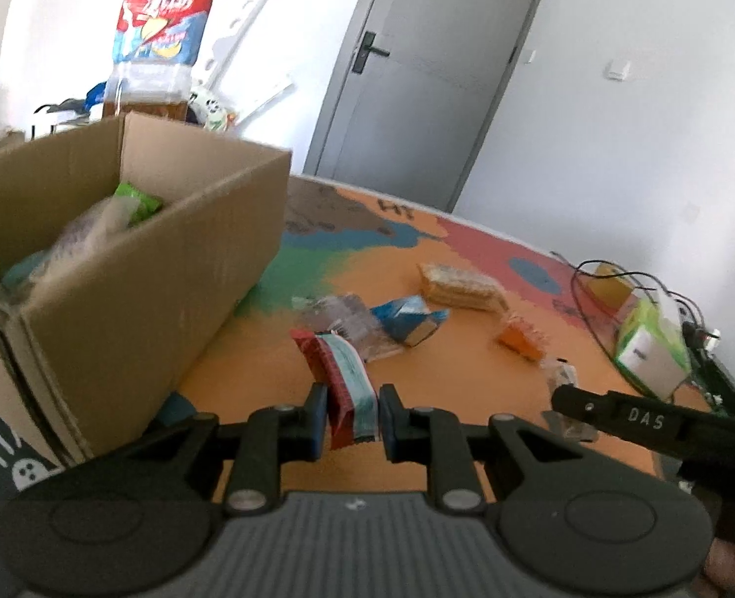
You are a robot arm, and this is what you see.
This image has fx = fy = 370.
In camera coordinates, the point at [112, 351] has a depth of 0.09 m.
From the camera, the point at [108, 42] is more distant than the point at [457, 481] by 1.14 m.
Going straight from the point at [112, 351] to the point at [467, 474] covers 0.11 m.
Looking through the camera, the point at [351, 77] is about 1.60 m away.
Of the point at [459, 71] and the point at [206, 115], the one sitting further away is the point at [459, 71].
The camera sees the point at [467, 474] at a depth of 0.07 m.
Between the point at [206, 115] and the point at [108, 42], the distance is 0.91 m.
